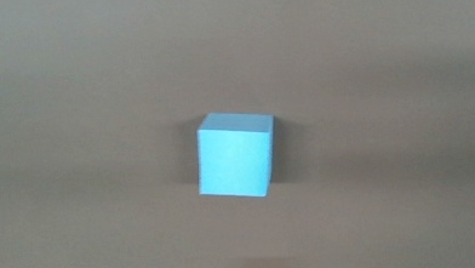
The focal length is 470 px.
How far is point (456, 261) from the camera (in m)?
0.500
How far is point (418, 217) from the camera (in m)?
0.486
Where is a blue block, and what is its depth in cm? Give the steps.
Pixel: (235, 141)
Edge pixels: (199, 153), (272, 155)
Apparent size = √((272 - 199)² + (155 - 153)²) = 73 px
Physical size ≈ 6.3 cm
Distance from the camera = focal length × physical size / apparent size = 470 × 6.3 / 73 = 40.6 cm
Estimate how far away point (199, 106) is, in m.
0.458
